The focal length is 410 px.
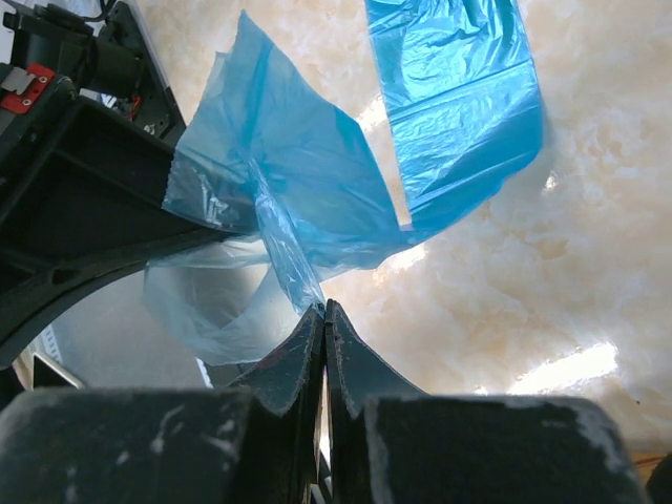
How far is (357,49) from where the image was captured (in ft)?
1.186

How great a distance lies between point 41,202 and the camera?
5.65 inches

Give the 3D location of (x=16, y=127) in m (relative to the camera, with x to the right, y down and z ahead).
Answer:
(-0.103, -0.041, 0.131)

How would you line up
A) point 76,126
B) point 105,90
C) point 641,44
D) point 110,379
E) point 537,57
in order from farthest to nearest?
point 110,379 → point 105,90 → point 537,57 → point 641,44 → point 76,126

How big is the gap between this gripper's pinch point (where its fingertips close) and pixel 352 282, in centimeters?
23.2

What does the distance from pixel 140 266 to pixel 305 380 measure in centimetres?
11.6

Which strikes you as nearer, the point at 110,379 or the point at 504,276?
the point at 504,276

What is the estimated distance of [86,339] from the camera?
64.4cm

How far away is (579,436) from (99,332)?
0.708m

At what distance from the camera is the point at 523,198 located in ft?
0.973

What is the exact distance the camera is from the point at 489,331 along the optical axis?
1.037ft

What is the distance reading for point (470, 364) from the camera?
326 mm

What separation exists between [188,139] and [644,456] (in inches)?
12.23

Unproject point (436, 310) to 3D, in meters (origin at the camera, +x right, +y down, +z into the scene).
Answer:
(0.083, 0.045, 0.339)

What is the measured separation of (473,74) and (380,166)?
10.1cm

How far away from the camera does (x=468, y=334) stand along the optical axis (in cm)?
32.5

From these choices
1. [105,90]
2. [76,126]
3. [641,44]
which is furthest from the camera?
[105,90]

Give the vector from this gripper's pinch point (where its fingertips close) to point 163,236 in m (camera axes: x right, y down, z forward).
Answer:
(-0.064, -0.028, 0.012)

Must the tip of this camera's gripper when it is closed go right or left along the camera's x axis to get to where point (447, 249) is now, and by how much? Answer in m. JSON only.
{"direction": "right", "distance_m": 0.093}

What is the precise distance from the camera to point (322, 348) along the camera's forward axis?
0.342ft

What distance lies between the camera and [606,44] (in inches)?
10.36

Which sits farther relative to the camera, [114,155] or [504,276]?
[504,276]

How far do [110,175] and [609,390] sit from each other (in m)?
0.320

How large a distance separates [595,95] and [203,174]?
0.845 ft

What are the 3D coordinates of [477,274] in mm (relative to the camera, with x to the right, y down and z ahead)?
(110, 15, 319)

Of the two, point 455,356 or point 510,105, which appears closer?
point 510,105

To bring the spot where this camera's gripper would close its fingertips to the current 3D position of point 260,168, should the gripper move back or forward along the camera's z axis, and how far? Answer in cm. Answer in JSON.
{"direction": "forward", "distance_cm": 2.2}
